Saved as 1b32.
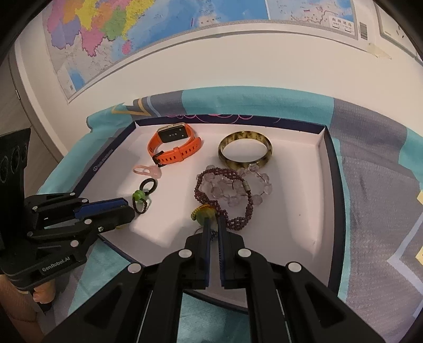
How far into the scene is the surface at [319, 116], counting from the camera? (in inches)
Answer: 7.5
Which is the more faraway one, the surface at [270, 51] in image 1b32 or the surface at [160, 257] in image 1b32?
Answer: surface at [270, 51] in image 1b32
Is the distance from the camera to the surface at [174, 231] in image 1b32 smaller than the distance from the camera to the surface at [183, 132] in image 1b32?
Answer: Yes
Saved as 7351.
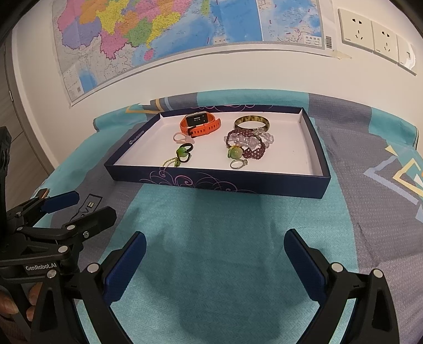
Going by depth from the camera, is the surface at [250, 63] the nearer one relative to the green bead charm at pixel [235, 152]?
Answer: No
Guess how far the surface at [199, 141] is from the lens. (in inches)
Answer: 10.8
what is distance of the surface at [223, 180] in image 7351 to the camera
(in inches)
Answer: 6.9
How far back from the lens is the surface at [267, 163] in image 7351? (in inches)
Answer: 8.2
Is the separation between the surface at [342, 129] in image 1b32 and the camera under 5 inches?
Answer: No
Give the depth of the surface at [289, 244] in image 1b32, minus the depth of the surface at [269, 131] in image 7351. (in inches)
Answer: -6.1
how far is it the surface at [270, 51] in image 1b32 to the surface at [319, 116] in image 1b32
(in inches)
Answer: 4.8
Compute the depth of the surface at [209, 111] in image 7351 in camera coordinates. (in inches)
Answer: 12.7
